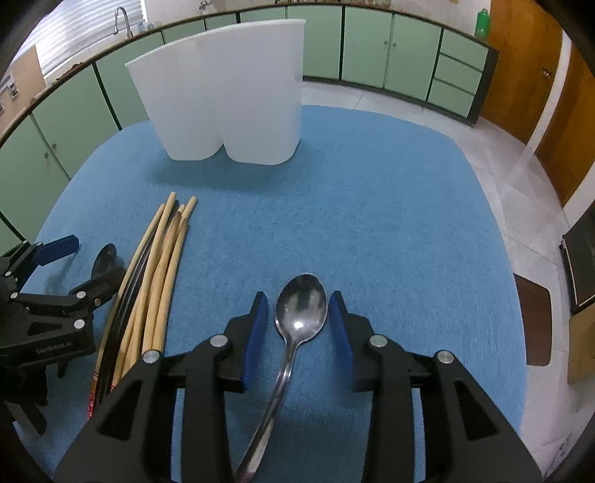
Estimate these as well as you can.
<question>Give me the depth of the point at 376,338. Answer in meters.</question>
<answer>0.077</answer>
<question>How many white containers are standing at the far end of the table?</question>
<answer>There are two white containers.</answer>
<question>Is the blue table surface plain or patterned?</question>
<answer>Plain, with no printed pattern.</answer>
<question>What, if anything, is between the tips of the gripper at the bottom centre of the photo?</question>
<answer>The bowl of a shiny metal spoon is between the gripper's blue tips.</answer>
